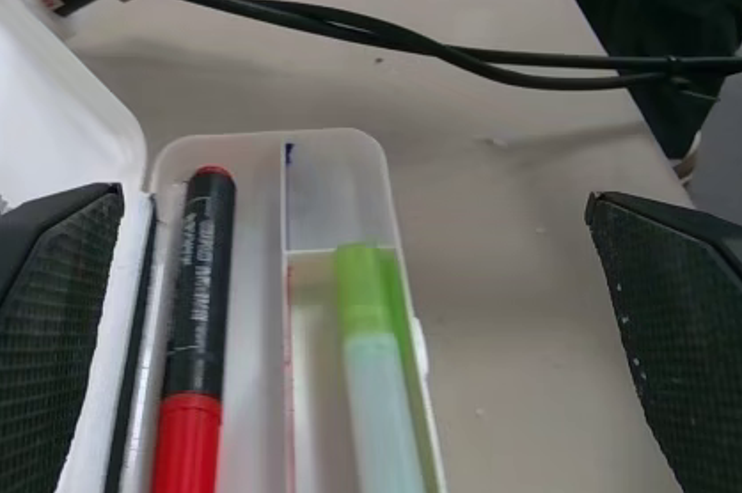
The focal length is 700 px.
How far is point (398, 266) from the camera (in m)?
0.21
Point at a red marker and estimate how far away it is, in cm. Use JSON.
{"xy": [192, 359], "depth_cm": 19.4}
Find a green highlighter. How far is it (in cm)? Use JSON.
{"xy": [375, 392], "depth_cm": 18.1}
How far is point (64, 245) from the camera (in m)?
0.08
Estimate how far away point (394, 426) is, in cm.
17.5
